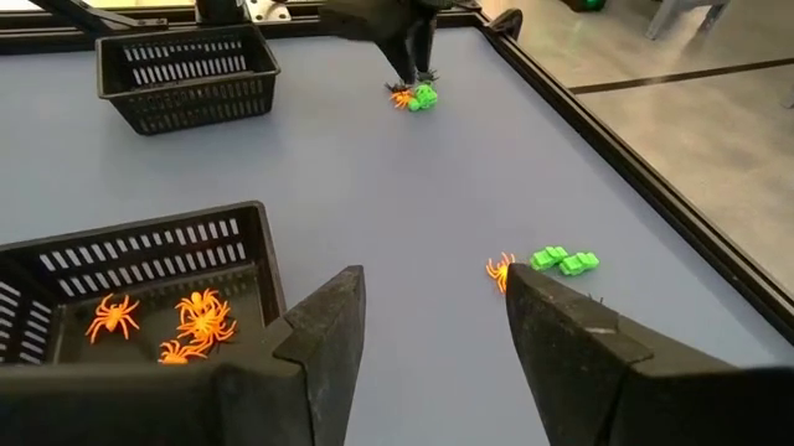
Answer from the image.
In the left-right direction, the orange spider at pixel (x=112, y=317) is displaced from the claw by 19.4 cm left.
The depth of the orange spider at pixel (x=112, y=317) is 25.8 cm.
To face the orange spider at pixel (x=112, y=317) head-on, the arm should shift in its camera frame down.
